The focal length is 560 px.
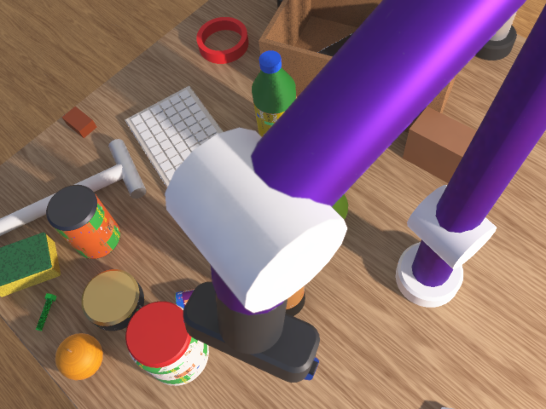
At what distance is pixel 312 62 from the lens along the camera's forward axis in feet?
2.867

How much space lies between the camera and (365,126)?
0.262 m

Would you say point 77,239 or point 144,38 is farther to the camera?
point 144,38

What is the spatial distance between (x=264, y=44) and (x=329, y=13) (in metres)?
0.216

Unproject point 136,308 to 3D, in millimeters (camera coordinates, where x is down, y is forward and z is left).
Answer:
(148, 788, 194)

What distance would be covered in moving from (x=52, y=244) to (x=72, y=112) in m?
0.254

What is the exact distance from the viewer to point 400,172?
88.8cm

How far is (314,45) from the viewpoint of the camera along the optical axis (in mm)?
1025

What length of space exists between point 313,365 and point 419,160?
0.520 meters

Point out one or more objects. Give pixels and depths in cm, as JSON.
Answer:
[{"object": "sponge", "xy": [21, 264], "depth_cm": 82.0}, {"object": "jar", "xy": [165, 344], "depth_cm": 66.8}, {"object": "can", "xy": [112, 299], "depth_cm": 78.7}, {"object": "hammer", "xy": [38, 207], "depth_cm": 88.2}]

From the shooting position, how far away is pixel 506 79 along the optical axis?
47.2 centimetres

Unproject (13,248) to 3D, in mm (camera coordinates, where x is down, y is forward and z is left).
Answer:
(67, 834, 394)

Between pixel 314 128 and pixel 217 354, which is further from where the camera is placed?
pixel 217 354

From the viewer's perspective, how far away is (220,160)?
0.279m

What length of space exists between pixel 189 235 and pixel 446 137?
613mm

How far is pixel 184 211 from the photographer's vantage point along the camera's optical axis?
285 mm

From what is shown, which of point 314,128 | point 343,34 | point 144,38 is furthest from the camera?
point 144,38

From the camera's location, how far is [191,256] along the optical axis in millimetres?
848
